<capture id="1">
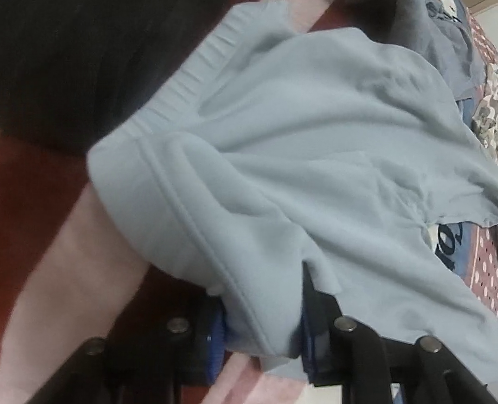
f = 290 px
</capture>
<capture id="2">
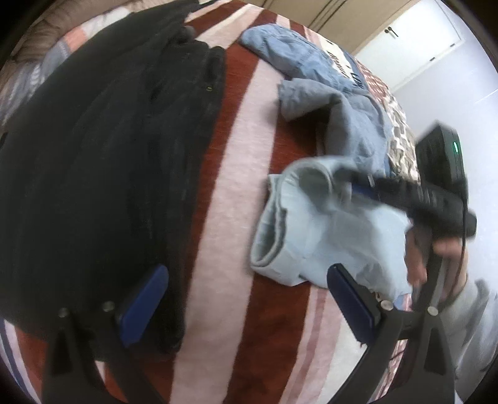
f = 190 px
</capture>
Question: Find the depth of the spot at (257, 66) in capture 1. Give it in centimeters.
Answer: 18.5 cm

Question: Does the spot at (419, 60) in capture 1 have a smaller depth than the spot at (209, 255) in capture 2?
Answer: no

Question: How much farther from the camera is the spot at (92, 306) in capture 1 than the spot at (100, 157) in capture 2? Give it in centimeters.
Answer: 4.5 cm

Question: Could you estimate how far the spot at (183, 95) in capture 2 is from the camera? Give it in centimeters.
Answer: 16.1 cm

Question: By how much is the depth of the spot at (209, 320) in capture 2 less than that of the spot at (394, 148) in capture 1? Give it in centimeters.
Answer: 9.3 cm

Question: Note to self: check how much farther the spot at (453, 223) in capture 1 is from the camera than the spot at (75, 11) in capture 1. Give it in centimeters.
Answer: 20.9 cm

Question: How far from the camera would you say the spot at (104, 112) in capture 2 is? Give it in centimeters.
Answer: 10.0 cm

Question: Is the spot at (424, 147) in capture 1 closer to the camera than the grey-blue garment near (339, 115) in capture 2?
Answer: no

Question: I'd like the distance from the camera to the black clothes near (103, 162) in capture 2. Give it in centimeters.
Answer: 9.6 cm

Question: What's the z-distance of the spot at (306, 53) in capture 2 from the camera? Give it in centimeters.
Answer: 27.8 cm

